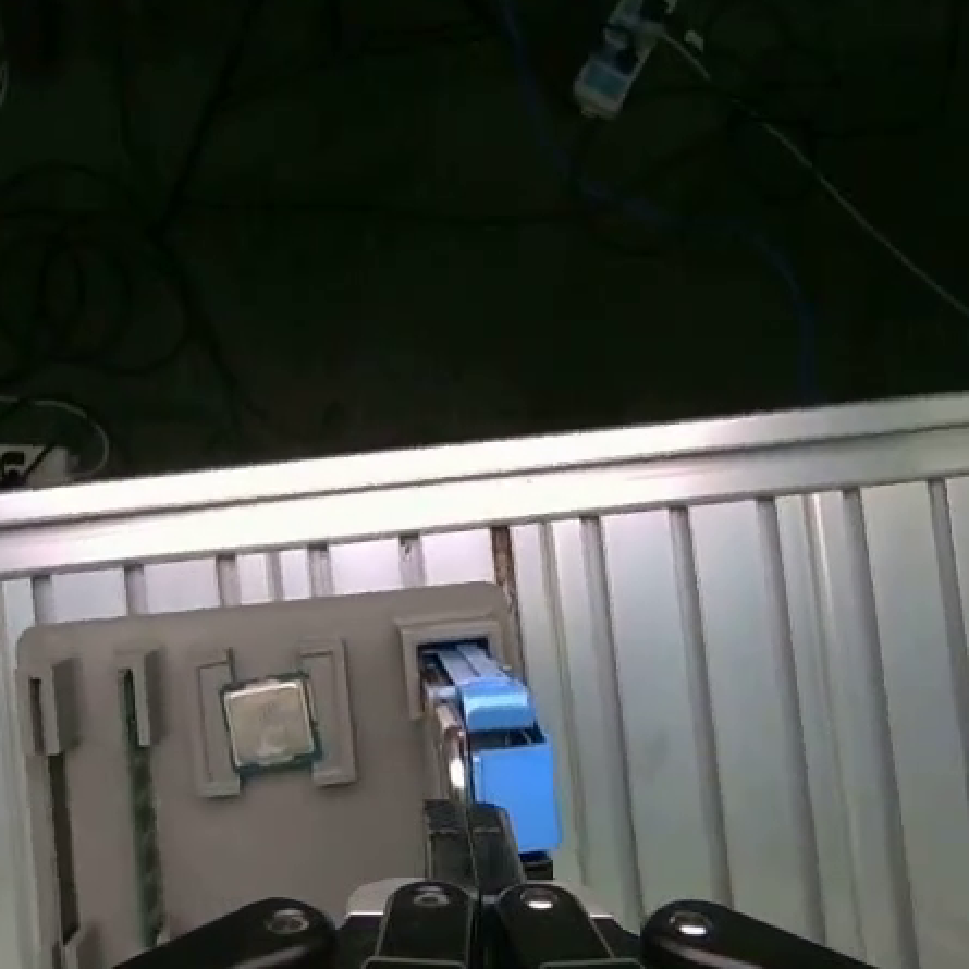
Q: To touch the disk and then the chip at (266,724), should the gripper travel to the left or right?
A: Left.
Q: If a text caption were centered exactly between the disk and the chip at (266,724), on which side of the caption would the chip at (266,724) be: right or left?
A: Left.
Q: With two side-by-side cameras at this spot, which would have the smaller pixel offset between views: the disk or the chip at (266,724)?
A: The chip.
